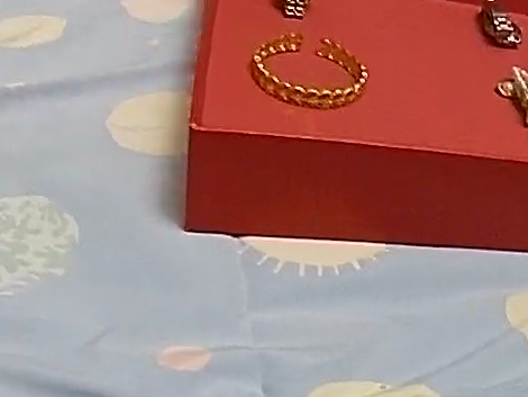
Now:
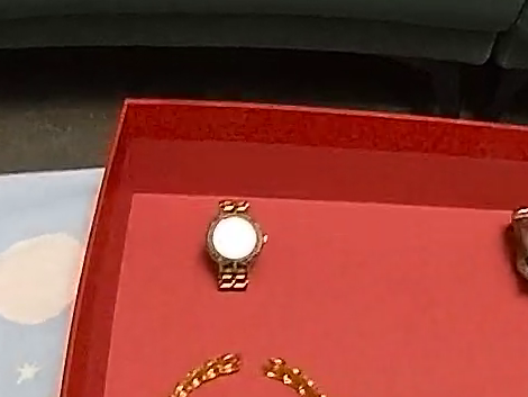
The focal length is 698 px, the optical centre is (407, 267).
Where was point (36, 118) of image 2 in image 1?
hidden
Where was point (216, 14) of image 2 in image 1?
out of view
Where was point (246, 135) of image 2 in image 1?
out of view
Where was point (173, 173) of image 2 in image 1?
out of view
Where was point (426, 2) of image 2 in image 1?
out of view
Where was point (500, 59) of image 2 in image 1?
out of view
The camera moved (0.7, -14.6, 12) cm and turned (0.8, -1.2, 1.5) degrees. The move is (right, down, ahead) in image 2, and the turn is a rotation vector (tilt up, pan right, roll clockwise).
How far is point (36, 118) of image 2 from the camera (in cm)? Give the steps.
Same point in image 1: hidden, so can't triangulate
Depth ≈ 87.6 cm
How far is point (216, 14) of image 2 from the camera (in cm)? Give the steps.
Same point in image 1: out of view, so can't triangulate
Depth ≈ 72.5 cm
